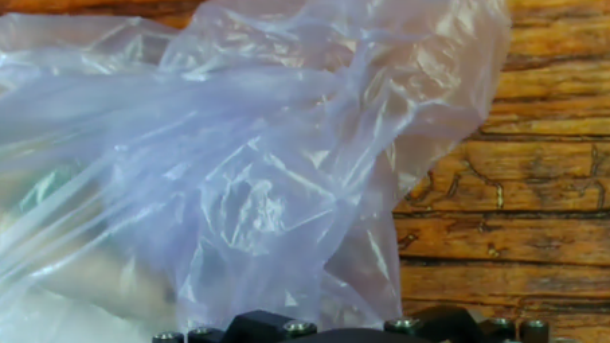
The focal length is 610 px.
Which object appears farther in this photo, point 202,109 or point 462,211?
point 462,211

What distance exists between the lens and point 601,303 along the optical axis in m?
0.338

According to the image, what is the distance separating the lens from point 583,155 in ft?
1.117

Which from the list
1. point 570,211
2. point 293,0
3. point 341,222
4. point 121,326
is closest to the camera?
point 341,222

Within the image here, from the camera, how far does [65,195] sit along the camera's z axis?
294mm

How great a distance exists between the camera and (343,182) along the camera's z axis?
0.263 metres

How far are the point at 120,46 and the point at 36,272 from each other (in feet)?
0.376

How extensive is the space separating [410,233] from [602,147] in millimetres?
122

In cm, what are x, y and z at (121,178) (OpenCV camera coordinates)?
(-8.5, 0.3, 29.2)

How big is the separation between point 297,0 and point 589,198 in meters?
0.199

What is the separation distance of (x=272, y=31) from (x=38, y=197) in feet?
0.446

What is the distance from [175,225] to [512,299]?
0.640 feet

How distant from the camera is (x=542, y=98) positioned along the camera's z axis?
34.4 cm

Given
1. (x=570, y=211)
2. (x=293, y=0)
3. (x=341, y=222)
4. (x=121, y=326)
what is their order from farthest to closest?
(x=570, y=211), (x=293, y=0), (x=121, y=326), (x=341, y=222)

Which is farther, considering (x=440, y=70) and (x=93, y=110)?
(x=93, y=110)

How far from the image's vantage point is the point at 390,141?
0.881ft

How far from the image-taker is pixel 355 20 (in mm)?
293

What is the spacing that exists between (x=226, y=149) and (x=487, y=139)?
0.514 ft

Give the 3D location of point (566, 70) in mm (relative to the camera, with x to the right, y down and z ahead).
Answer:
(152, -59, 342)

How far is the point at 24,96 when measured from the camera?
11.82 inches

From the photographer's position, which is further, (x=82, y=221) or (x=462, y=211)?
(x=462, y=211)

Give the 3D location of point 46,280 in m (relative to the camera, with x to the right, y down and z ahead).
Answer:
(-0.117, 0.049, 0.289)

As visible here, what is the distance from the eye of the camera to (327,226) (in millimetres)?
261
